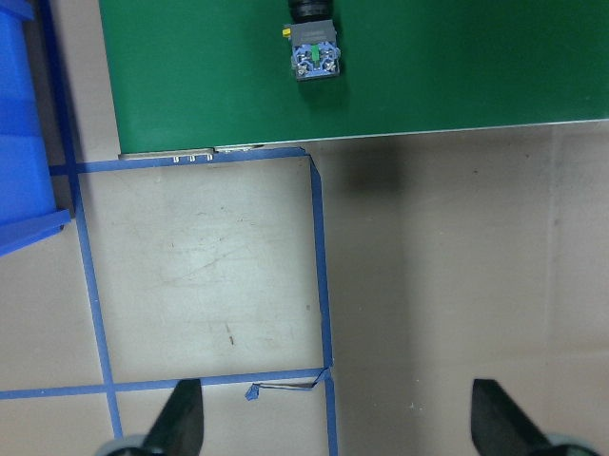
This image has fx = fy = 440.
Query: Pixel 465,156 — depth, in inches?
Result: I'd estimate 17.4 inches.
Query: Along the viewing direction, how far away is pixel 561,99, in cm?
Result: Somewhere near 36.6 centimetres.
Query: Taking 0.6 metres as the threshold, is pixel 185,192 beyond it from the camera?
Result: no
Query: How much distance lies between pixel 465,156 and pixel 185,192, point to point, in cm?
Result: approx 28.3 centimetres
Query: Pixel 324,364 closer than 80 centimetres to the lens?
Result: yes
